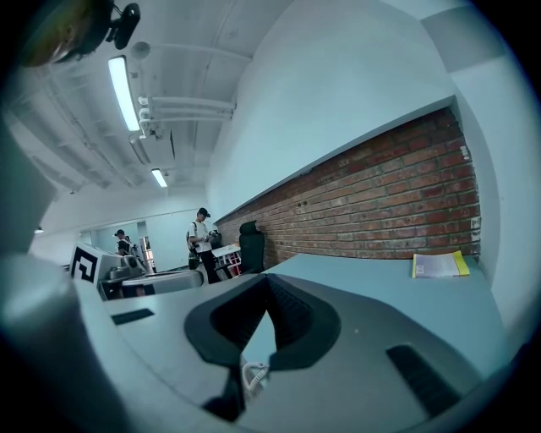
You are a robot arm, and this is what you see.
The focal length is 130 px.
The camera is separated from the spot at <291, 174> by 3.0 ft.
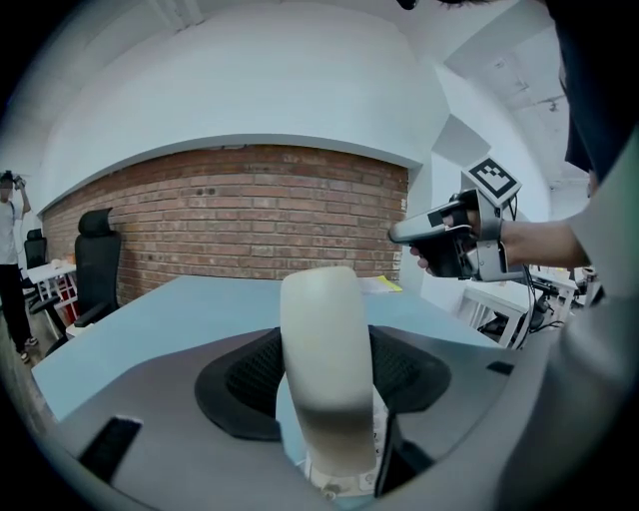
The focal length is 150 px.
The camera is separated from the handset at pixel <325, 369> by 0.2 ft.
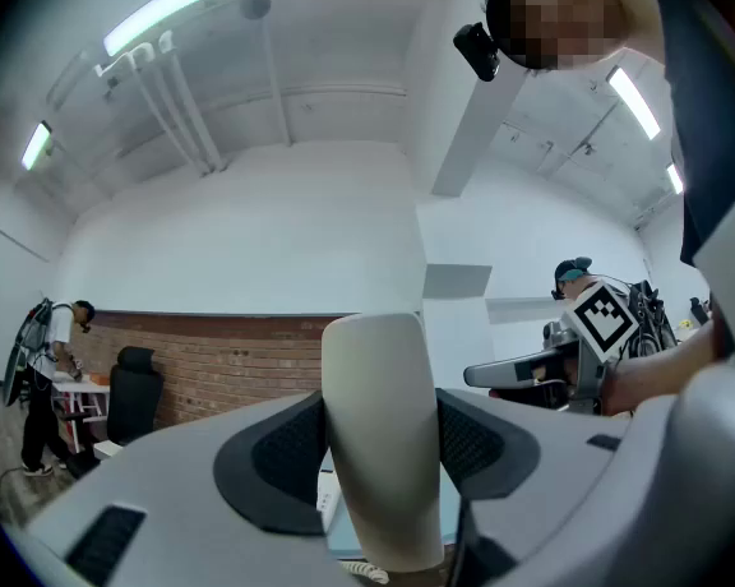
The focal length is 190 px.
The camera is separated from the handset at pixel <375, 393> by 0.3 ft.
